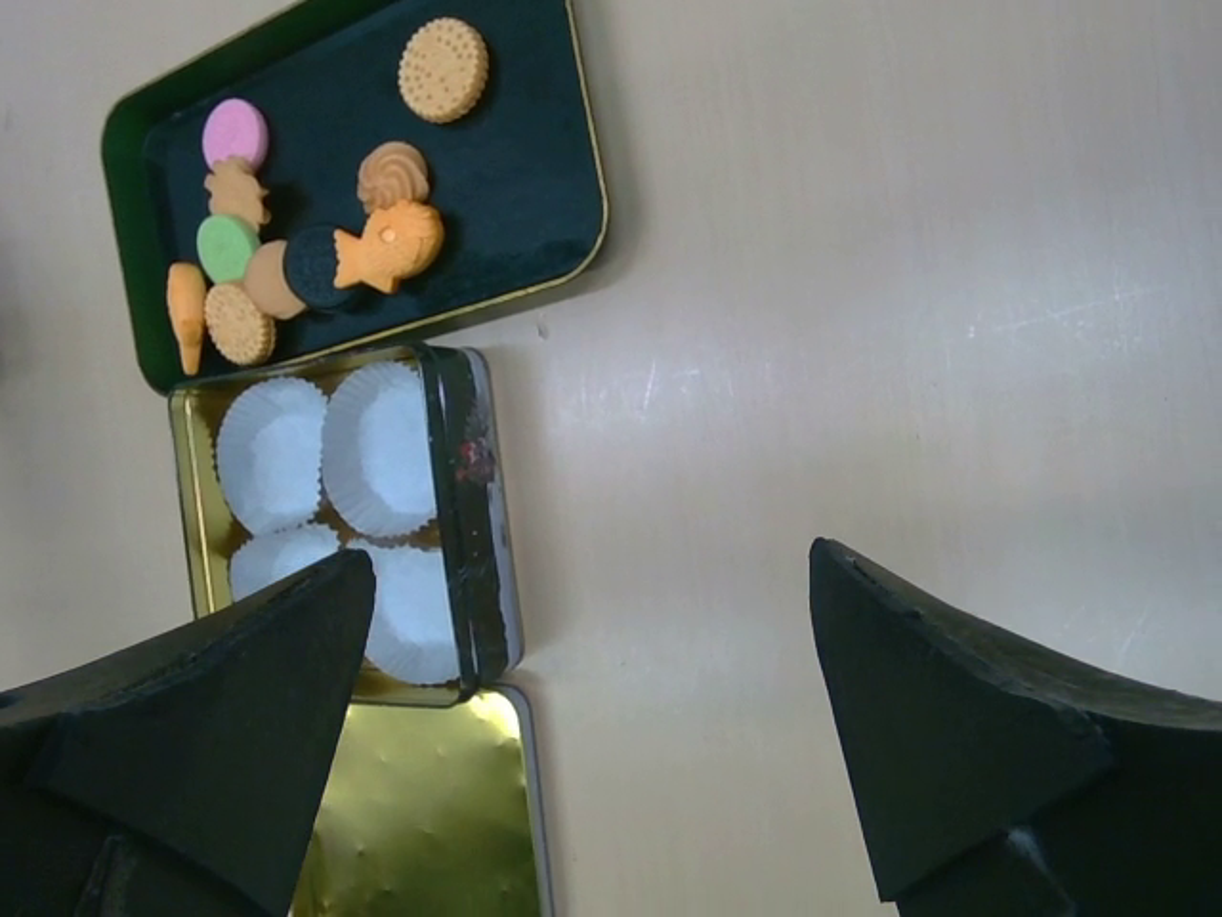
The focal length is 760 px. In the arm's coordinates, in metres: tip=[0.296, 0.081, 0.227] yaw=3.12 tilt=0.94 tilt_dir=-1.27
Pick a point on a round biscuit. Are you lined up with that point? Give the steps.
Round biscuit: pixel (442, 69)
Going straight down, the gripper lands at: (784, 505)
Error right in the picture ≈ -0.159 m
Error up in the picture ≈ 0.215 m
Picture right, in the arm's axes = (cos(yaw), sin(yaw)) = (cos(3.12), sin(3.12)) = (-1.000, 0.022)
Picture up, in the arm's axes = (-sin(yaw), cos(yaw)) = (-0.022, -1.000)
Move = error right × picture right + error up × picture up = -0.159 × (-1.000, 0.022) + 0.215 × (-0.022, -1.000) = (0.154, -0.218) m
Goal = tip + move = (0.296, 0.081) + (0.154, -0.218) = (0.450, -0.137) m
Length of the move = √(0.154² + (-0.218)²) = 0.267 m
Lined up (within 0.02 m)? 0.267 ≥ 0.02, so no
